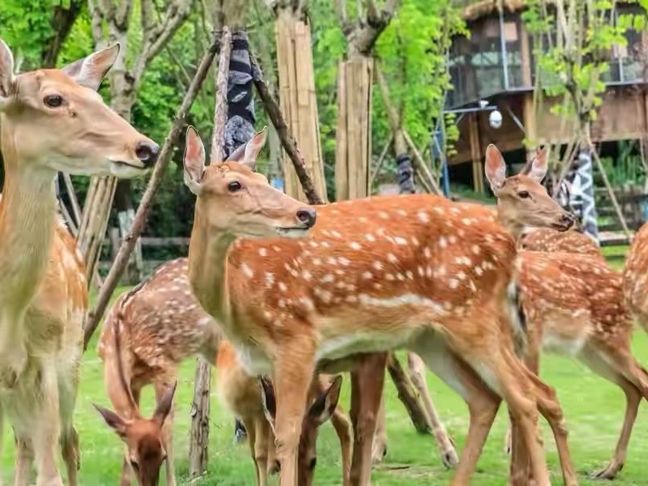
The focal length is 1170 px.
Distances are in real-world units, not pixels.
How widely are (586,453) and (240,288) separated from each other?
11.3ft

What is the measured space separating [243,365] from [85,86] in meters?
1.69

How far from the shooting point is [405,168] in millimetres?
12750

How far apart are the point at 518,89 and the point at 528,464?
90.5 feet

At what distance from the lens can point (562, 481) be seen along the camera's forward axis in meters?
6.96

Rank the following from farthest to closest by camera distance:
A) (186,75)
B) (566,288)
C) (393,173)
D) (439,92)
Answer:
1. (393,173)
2. (439,92)
3. (186,75)
4. (566,288)

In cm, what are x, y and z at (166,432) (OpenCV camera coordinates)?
(-85, 103, 634)

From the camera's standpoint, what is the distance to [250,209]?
511cm

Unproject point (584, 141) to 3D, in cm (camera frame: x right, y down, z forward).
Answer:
(523, -205, 2356)

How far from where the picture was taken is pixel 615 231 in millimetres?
30247

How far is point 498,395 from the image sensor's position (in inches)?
240

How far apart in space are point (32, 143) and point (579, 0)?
50.7 feet

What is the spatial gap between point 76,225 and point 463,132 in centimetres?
2337

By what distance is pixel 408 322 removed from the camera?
19.2 feet

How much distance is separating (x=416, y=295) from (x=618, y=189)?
2760 cm

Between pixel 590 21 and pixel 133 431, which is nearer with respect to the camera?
pixel 133 431

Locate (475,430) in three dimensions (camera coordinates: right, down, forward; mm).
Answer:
(795, 982, 6144)

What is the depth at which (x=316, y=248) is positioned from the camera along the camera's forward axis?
5805 mm

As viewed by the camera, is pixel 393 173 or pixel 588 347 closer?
pixel 588 347

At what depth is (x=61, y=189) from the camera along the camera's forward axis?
736 inches

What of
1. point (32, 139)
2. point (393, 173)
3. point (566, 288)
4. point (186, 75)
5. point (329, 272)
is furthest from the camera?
point (393, 173)

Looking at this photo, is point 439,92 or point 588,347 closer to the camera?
point 588,347

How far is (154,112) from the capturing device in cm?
2602
